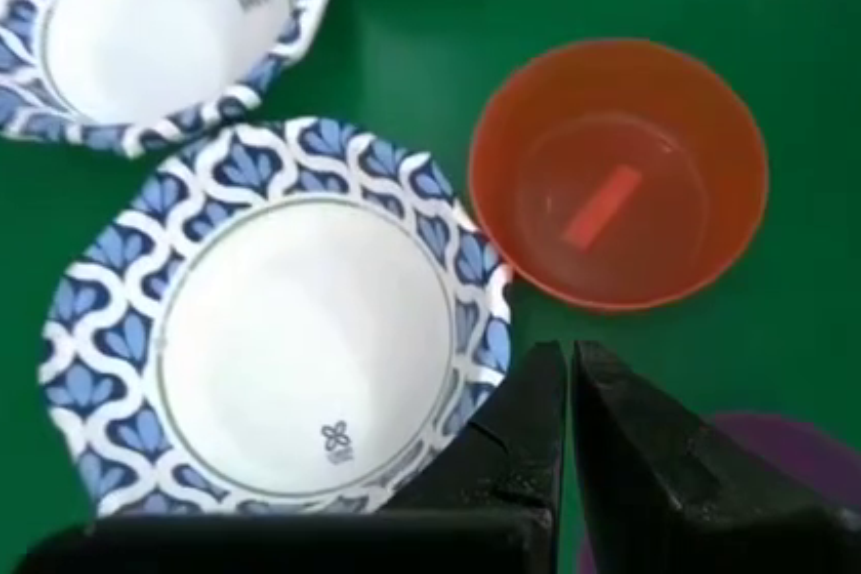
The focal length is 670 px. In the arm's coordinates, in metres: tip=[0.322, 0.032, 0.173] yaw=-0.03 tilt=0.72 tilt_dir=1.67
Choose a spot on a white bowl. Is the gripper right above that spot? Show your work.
White bowl: pixel (134, 7)
Where the gripper would land: (590, 463)
Offset right in the picture: about -0.248 m
Offset up in the picture: about 0.245 m
Picture right, in the arm's axes = (cos(yaw), sin(yaw)) = (cos(-0.03), sin(-0.03)) = (1.000, -0.030)
Picture up, in the arm's axes = (-sin(yaw), cos(yaw)) = (0.030, 1.000)
Move = offset right * picture right + offset up * picture up = -0.248 * (1.000, -0.030) + 0.245 * (0.030, 1.000) = (-0.241, 0.252) m
Goal = tip + move = (0.322, 0.032) + (-0.241, 0.252) = (0.081, 0.284) m
Length of the move = sqrt((-0.241)^2 + 0.252^2) = 0.349 m
Lined up (within 0.02 m)? 0.349 >= 0.02, so no
